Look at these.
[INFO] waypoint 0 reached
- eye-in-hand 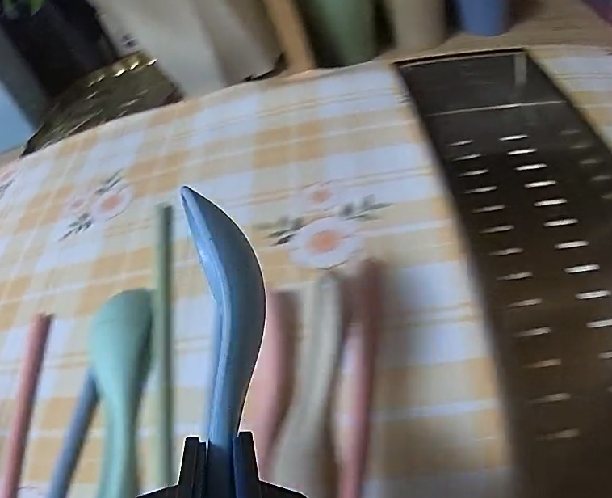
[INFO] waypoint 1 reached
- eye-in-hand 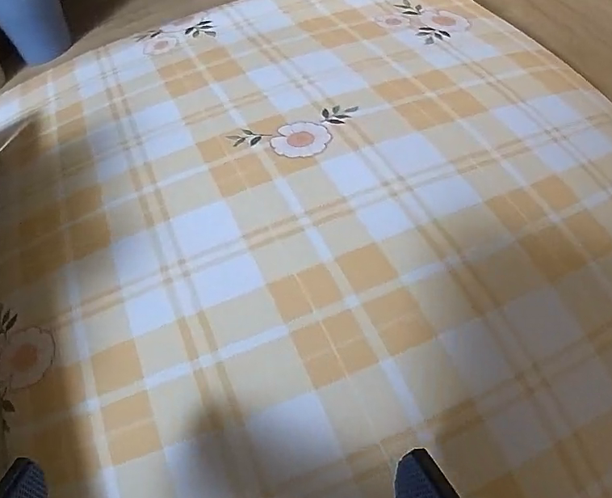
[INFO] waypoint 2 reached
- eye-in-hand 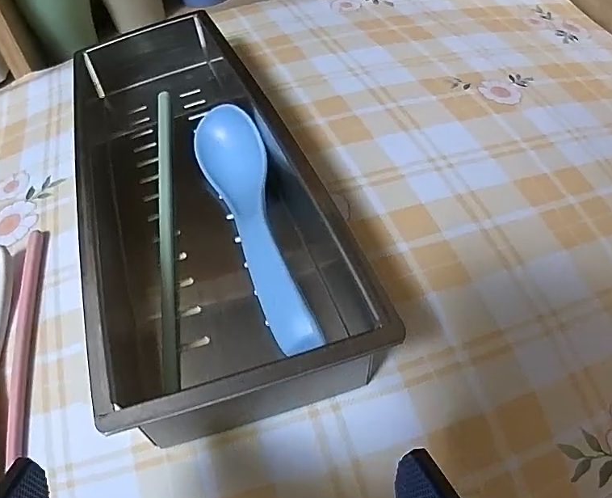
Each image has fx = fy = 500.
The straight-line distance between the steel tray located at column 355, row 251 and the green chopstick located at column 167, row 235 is 0.10 m.
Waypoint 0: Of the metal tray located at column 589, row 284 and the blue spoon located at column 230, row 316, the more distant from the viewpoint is the metal tray.
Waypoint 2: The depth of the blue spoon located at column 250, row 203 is 0.22 m.
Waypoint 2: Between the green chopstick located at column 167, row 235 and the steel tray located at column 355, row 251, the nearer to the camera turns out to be the steel tray.
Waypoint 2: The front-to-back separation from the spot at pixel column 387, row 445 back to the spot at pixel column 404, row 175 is 0.09 m.
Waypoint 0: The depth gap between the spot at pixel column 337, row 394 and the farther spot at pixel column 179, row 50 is 0.23 m.
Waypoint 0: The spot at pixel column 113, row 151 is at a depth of 0.40 m.
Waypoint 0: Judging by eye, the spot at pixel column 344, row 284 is 0.24 m from the camera.
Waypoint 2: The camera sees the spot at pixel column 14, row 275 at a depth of 0.23 m.
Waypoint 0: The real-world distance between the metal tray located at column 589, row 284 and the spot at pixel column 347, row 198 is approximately 0.14 m.
